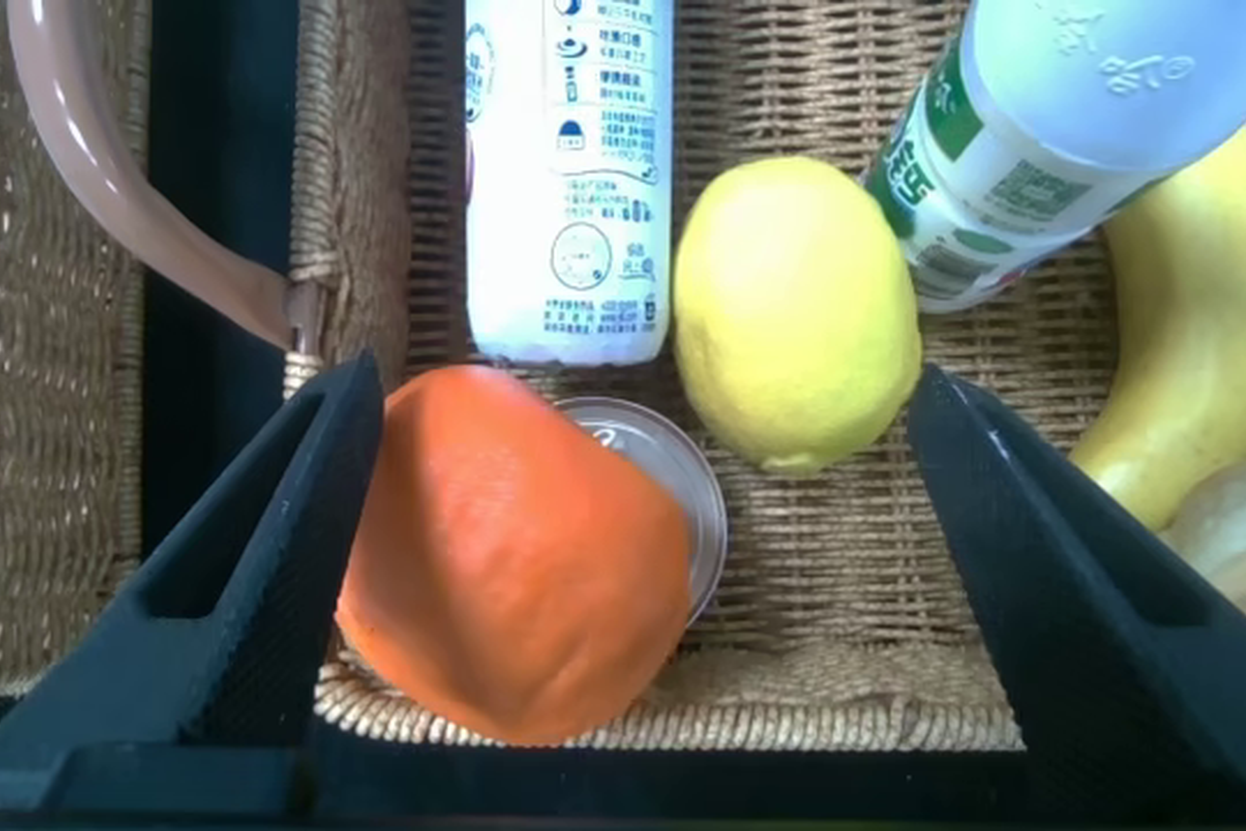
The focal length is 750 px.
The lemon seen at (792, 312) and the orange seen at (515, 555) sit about 0.094 metres from each other.
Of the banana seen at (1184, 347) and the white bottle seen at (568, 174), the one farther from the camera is the banana.
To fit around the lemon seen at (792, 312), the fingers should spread 0.059 metres.
